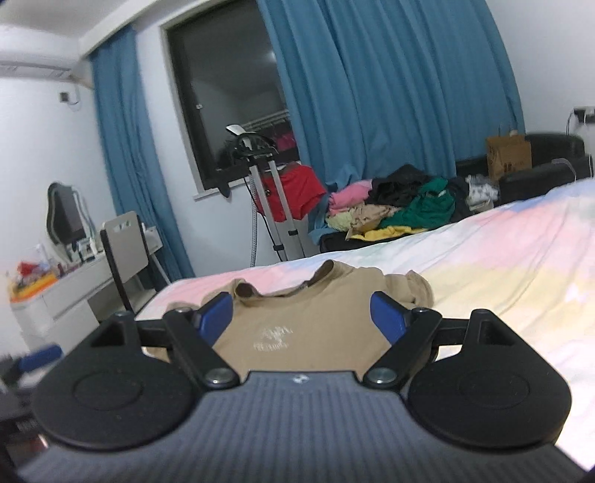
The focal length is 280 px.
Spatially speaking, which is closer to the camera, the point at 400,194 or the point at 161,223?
the point at 400,194

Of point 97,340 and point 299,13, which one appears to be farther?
point 299,13

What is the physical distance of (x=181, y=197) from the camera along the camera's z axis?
1921 millimetres

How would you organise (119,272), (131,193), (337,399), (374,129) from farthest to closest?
(131,193)
(374,129)
(119,272)
(337,399)

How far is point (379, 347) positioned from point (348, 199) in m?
1.174

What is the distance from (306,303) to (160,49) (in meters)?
2.197

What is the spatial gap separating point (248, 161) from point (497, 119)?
1655 mm

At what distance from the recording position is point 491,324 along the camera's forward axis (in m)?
0.074

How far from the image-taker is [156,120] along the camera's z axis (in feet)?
5.790

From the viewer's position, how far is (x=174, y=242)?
1963 mm

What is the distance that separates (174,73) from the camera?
172.1cm

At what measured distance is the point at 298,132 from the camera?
1.559 metres

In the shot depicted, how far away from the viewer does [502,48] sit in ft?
3.998

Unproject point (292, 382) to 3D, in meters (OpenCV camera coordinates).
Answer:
(-0.002, 0.033, 0.055)

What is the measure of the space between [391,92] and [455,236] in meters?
1.254

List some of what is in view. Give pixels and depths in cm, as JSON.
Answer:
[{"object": "bed", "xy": [502, 267], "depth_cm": 43.9}]

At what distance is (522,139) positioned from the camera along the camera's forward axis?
1.203 m

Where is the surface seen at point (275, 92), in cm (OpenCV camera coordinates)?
(-19.0, -96.7, 172.0)
